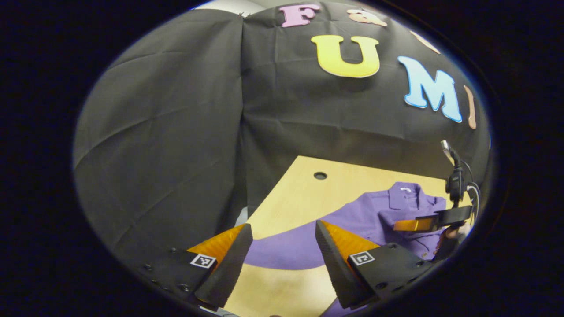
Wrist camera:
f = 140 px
Query: For this image, is the camera closer to point [378, 226] or not, when compared with point [244, 76]?
Result: yes
Query: How far into the scene is point [312, 233], counting from the camera? Tell me briefly.
Result: It's 31.8 cm away.
Query: Point [313, 164] is how far from the camera? Tell me briefly.
Result: 68.4 cm from the camera.
Query: How far does the camera sit from point [394, 211]? Tell me briefly.
Result: About 30.2 cm.
Query: For the log: distance between point [313, 164] and point [239, 185]? Tell me briefly.
Result: Looks like 59.5 cm.
Query: Taking point [181, 163] as the closer one, how much farther is point [239, 185]? Tell me briefly.
Result: 45.8 cm, approximately.
Query: Not the pixel distance, the real one: how far is point [378, 226] from point [312, 233]? Tell me briefly.
Result: Just about 19.9 cm.
